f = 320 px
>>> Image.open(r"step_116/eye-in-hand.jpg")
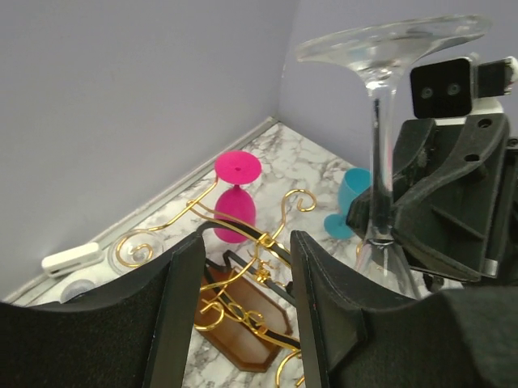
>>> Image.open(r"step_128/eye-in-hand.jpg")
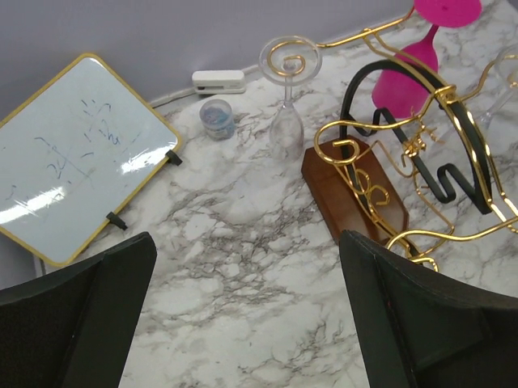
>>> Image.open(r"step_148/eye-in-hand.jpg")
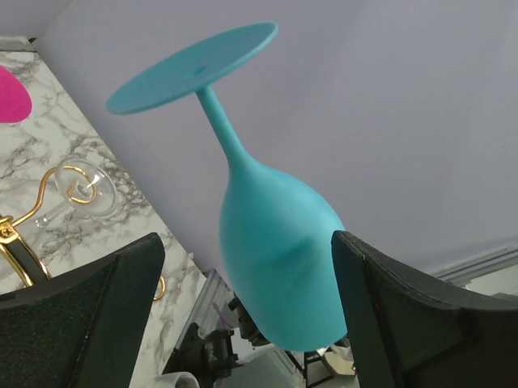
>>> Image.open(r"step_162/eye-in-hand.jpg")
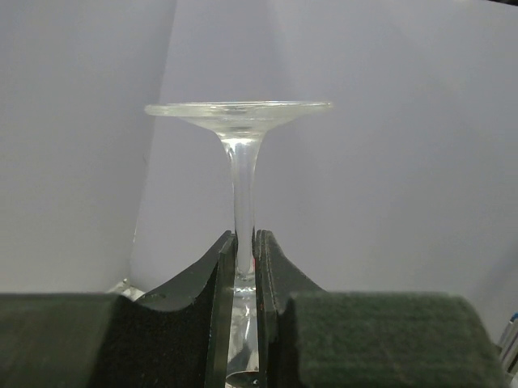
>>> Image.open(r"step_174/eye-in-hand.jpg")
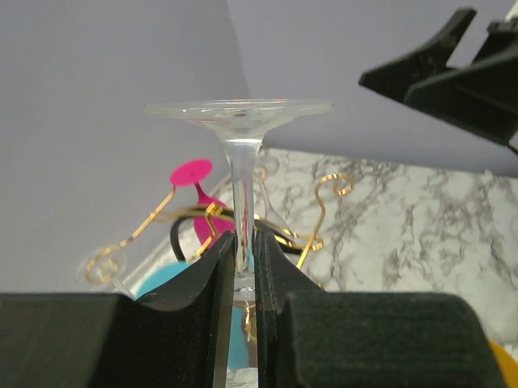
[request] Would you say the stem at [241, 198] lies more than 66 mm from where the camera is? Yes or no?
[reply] Yes.
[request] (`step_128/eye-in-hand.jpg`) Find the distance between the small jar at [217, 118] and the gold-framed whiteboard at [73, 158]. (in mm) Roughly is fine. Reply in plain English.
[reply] Looks like 246 mm.
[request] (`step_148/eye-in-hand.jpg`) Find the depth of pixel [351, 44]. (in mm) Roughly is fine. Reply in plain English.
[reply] 663 mm or so.
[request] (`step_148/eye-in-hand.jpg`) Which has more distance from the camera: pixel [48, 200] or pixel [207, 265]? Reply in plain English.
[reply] I'd go with pixel [207, 265].
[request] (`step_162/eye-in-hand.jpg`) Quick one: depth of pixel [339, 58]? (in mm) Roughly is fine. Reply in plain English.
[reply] Pixel [339, 58] sits about 713 mm away.
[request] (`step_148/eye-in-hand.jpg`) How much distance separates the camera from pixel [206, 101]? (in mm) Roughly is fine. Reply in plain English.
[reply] 127 mm.
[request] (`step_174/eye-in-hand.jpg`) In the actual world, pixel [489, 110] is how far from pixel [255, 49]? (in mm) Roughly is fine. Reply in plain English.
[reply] roughly 791 mm
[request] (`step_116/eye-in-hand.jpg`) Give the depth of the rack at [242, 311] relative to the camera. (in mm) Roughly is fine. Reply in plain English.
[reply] 507 mm from the camera.
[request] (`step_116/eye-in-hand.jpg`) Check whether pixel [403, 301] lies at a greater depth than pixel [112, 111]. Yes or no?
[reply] No.
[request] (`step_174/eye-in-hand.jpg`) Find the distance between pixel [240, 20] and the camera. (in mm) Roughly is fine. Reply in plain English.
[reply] About 871 mm from the camera.
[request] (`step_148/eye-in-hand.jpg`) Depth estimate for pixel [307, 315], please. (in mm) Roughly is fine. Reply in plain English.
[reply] Around 174 mm.
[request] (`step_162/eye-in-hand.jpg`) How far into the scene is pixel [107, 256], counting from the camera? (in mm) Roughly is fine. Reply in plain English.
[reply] About 878 mm from the camera.
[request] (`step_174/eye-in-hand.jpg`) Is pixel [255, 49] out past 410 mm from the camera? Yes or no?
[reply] Yes.
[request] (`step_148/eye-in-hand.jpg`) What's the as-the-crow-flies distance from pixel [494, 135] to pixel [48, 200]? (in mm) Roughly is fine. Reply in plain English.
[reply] That's roughly 929 mm.
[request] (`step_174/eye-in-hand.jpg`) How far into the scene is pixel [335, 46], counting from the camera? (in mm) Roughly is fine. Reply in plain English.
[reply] Pixel [335, 46] sits about 785 mm away.
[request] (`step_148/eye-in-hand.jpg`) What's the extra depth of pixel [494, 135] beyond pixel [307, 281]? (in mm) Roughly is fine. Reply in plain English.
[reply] Around 523 mm, I think.
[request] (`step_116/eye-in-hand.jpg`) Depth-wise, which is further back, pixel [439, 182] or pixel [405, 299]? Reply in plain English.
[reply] pixel [439, 182]
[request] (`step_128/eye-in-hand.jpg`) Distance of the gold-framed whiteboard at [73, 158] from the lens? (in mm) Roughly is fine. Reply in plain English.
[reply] That's 507 mm.
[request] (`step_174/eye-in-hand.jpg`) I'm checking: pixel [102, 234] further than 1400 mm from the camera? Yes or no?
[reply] No.
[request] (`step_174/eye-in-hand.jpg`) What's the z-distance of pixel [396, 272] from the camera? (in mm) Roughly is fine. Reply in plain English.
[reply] I'd say 600 mm.
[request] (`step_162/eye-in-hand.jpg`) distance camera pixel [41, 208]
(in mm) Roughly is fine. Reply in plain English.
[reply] Pixel [41, 208] sits about 611 mm away.
